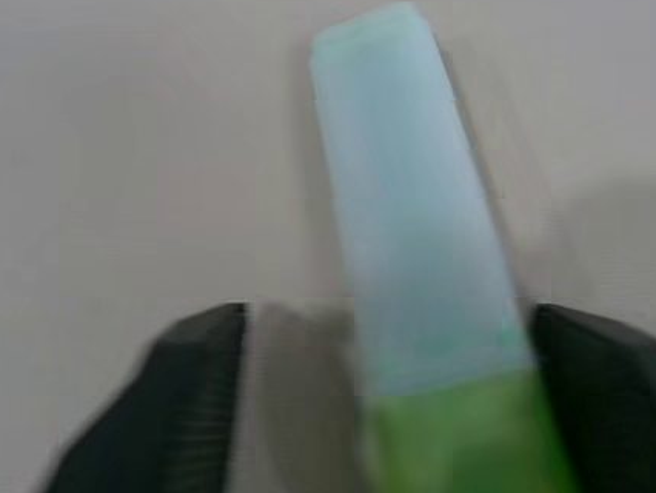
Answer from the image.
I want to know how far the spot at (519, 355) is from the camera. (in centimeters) 8.8 cm
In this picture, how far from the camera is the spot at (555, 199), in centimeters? 10.6 cm
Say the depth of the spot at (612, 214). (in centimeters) 10.3 cm
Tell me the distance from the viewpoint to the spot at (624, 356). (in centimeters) 7.3 cm
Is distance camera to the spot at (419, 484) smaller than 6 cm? no
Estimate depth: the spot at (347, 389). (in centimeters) 10.0 cm
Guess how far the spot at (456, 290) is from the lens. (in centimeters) 9.2 cm
